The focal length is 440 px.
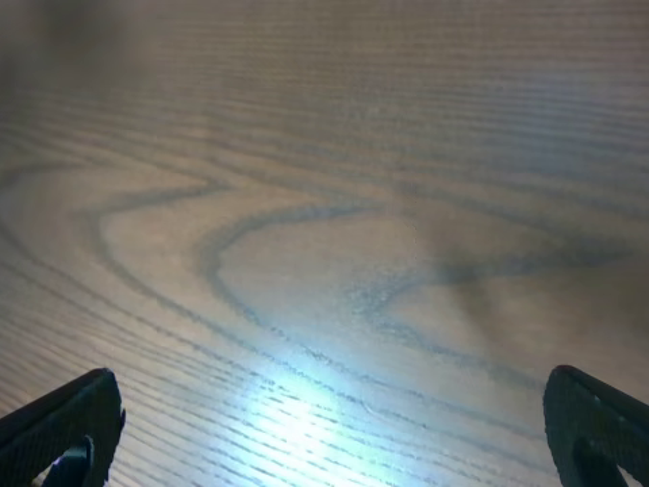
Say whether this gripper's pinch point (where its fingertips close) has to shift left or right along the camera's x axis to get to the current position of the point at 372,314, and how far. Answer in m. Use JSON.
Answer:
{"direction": "right", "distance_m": 0.023}

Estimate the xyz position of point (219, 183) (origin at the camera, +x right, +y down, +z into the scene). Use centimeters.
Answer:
(-6.0, -3.4, 25.1)

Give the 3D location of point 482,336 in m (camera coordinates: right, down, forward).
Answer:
(0.068, 0.040, 0.189)

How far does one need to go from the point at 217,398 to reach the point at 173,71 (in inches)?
7.89

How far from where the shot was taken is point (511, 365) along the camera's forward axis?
183mm

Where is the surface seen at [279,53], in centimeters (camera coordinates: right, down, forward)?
(-2.6, -10.9, 24.9)

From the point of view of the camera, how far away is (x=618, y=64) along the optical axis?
0.18 metres

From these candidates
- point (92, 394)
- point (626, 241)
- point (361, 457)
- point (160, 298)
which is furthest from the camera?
point (160, 298)

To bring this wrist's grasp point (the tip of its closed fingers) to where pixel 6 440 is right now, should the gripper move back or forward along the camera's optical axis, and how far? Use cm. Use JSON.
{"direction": "back", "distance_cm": 3.1}

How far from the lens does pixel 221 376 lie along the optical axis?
0.23m

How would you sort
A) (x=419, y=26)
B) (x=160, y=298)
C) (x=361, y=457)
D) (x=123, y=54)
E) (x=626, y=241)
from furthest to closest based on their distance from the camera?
(x=123, y=54), (x=160, y=298), (x=419, y=26), (x=361, y=457), (x=626, y=241)

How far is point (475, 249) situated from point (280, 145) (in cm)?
11.6

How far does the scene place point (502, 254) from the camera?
19.0cm

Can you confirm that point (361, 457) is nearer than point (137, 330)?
Yes

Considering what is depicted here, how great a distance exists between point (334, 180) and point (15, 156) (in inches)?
10.02

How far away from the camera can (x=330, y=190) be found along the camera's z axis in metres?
0.23

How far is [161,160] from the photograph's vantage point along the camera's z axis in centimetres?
26.9

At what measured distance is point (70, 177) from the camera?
0.30 metres

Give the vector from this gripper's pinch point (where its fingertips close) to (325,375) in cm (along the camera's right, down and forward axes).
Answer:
(0.0, 2.9, 11.7)

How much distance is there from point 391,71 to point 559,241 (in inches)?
4.54

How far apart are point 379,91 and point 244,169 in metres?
0.09

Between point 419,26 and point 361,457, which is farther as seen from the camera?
point 419,26

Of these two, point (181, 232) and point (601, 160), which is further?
point (181, 232)

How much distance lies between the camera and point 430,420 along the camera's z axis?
19.1cm

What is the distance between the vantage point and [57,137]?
12.13 inches

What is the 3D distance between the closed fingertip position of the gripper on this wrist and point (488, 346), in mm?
116

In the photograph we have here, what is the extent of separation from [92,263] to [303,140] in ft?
0.52
